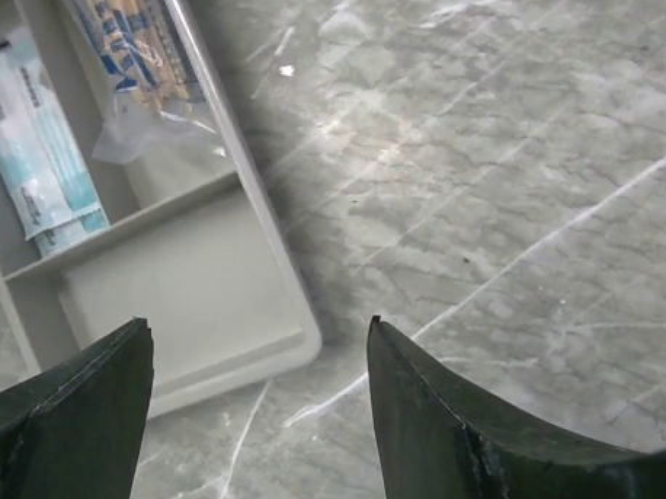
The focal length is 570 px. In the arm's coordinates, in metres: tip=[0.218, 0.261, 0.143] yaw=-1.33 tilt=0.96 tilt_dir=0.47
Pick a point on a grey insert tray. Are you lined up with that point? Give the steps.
Grey insert tray: at (191, 258)
Spot straight below the gripper: (356, 314)
Offset right in the image ≈ -0.085 m
Offset up in the image ≈ 0.028 m
Image right, in the arm's axes = (cos(yaw), sin(yaw)) = (cos(-1.33), sin(-1.33)) = (0.238, -0.971)
Image up, in the arm's axes = (-sin(yaw), cos(yaw)) = (0.971, 0.238)
Move = offset right × image right + offset up × image up = -0.085 × (0.238, -0.971) + 0.028 × (0.971, 0.238) = (0.007, 0.089) m
Target = tip + move = (0.218, 0.261) + (0.007, 0.089) = (0.225, 0.350) m
Length of the move = √(0.007² + 0.089²) = 0.089 m
Lined up (within 0.02 m)? 0.089 ≥ 0.02, so no
